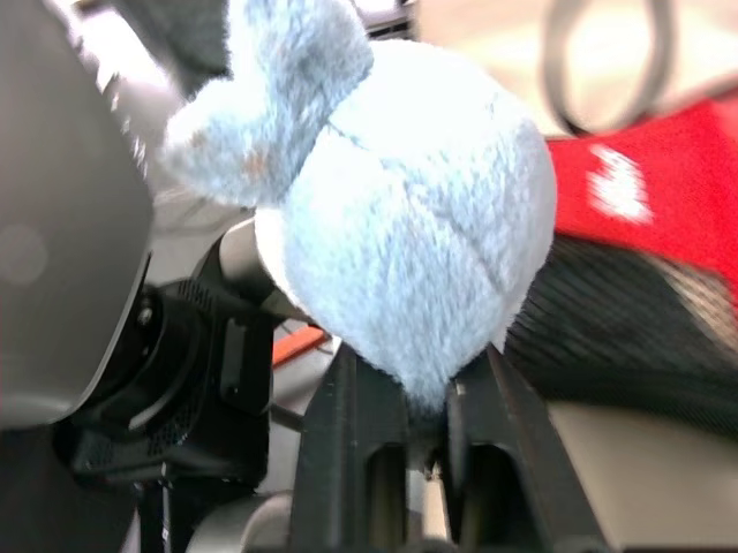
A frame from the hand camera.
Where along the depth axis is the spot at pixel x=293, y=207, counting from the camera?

68 mm or so.

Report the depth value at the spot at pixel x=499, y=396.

Somewhere near 66 mm.

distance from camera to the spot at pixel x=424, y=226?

About 64 mm.

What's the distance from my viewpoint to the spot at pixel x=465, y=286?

Roughly 66 mm from the viewpoint.

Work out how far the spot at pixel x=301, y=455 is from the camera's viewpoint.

Approximately 60 mm.

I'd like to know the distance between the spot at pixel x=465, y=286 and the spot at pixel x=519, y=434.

~22 mm

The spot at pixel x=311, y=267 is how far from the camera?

About 68 mm.

